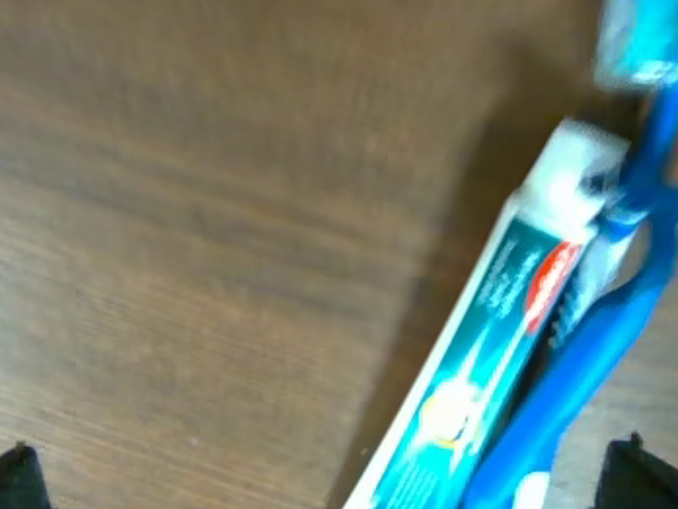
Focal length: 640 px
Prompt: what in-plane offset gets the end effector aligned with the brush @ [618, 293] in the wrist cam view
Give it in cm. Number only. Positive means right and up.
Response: [6.8, 0.1]

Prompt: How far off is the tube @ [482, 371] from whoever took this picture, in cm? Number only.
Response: 15.6

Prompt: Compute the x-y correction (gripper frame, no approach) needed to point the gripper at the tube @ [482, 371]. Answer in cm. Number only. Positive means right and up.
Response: [3.9, -2.2]

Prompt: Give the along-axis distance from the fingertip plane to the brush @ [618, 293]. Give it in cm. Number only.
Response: 5.6

